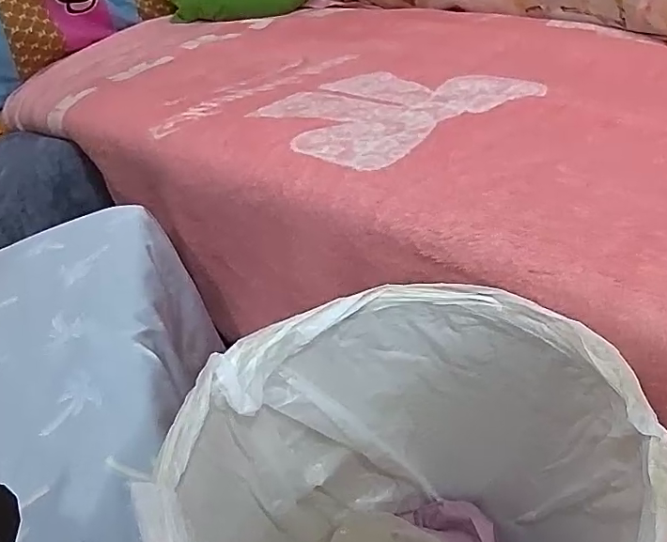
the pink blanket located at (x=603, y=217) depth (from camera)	35.4 cm
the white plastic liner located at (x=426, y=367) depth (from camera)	36.6 cm
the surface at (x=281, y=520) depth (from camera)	35.2 cm
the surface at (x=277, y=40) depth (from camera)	91.1 cm
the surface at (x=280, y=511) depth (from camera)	35.1 cm
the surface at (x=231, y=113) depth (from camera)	60.2 cm
